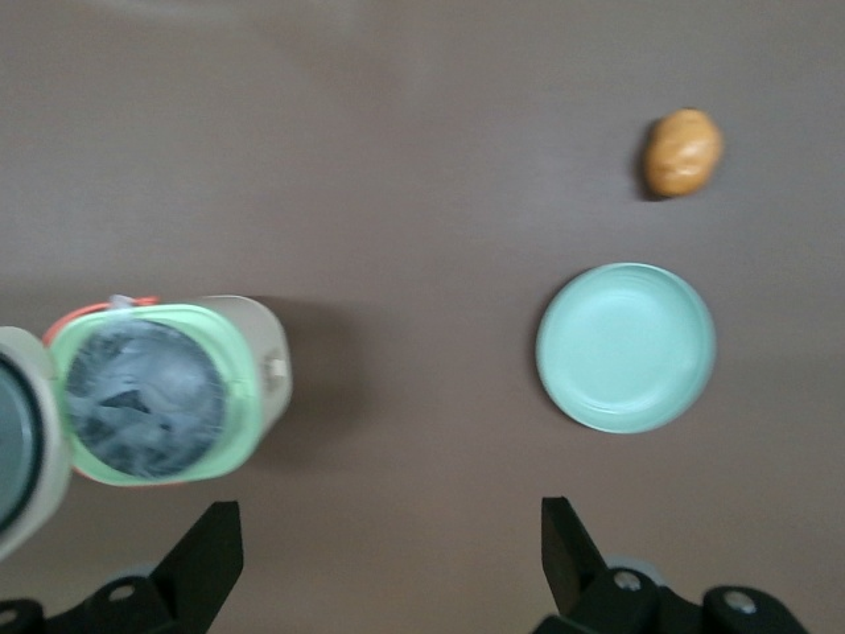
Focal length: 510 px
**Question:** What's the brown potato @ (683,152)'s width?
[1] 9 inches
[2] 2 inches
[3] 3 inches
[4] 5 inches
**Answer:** 3

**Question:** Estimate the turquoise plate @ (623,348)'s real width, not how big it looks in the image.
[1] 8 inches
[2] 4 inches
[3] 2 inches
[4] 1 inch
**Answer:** 1

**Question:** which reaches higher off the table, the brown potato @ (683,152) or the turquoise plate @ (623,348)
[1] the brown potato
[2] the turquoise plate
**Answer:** 1

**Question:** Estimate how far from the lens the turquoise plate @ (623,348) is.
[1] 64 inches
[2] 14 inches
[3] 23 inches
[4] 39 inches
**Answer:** 3

